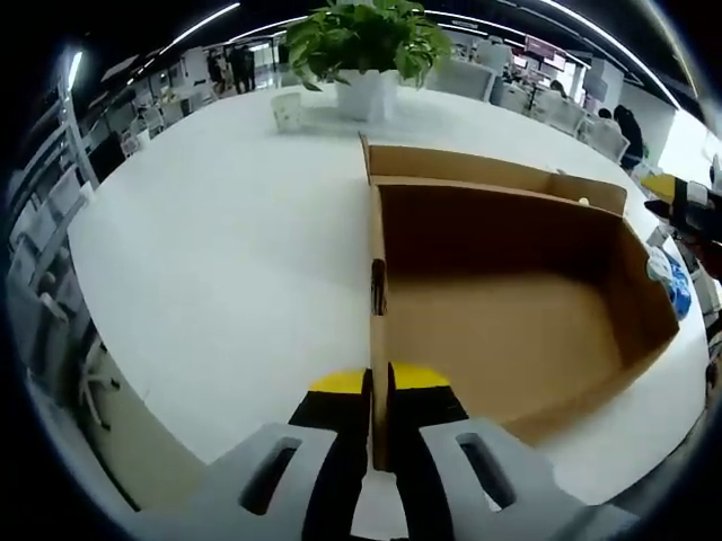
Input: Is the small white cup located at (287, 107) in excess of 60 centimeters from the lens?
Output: No.
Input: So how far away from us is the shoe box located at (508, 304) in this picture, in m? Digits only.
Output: 0.185
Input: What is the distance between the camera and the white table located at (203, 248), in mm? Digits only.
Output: 233
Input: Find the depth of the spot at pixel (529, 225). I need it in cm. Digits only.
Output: 17.2
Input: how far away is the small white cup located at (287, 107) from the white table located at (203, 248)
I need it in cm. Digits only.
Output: 35.0
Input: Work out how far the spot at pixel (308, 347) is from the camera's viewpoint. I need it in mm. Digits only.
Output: 170
